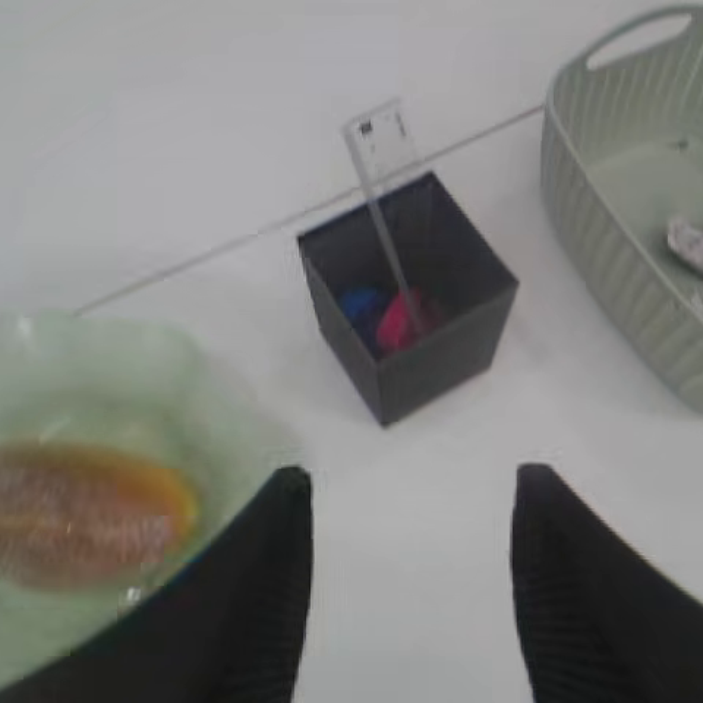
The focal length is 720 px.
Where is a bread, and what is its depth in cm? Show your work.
Position in the image: (73, 513)
Edges: (79, 444), (79, 589)
Size in pixels = 589 − 444 = 145 px
Actual size ≈ 6.4 cm
Depth = focal length × actual size / size in pixels = 720 × 6.4 / 145 = 31.8 cm
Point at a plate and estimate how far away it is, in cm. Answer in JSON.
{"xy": [34, 366], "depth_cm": 36.5}
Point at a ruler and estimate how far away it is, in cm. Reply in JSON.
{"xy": [385, 204], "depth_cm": 32.7}
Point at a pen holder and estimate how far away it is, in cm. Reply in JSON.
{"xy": [419, 358], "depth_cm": 30.9}
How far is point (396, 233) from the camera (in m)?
0.35
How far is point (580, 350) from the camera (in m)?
0.41
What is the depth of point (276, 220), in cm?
44.3
